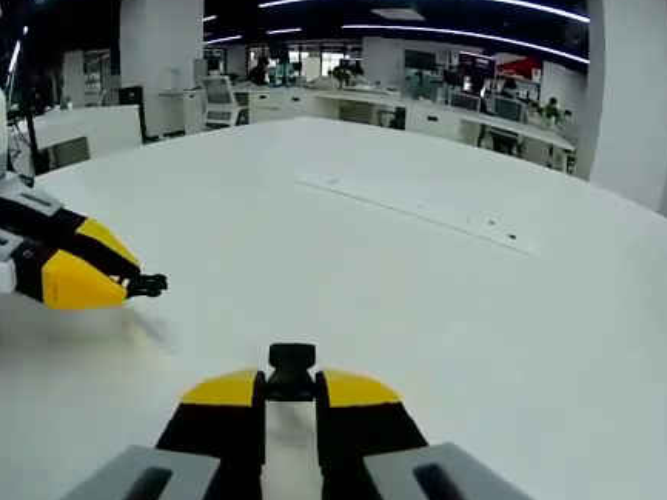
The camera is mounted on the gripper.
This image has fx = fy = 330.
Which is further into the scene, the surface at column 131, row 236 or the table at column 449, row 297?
the surface at column 131, row 236
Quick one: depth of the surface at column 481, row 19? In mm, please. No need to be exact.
4013 mm
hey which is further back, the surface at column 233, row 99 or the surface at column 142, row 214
the surface at column 233, row 99
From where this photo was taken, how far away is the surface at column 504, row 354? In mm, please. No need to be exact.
173 mm
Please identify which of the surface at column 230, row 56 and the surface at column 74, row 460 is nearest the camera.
the surface at column 74, row 460
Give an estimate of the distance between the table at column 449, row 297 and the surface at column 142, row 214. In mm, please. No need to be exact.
302 mm
